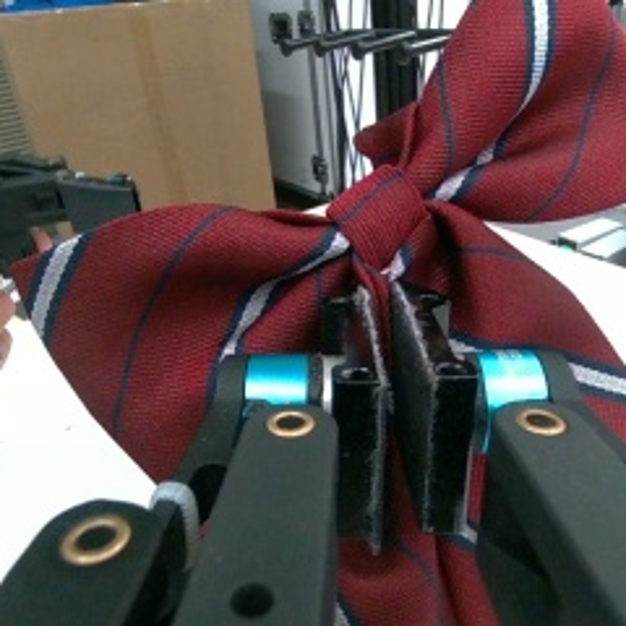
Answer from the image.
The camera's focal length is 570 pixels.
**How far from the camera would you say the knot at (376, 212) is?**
roughly 10.4 cm

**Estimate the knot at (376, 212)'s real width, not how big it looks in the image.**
roughly 1.6 cm

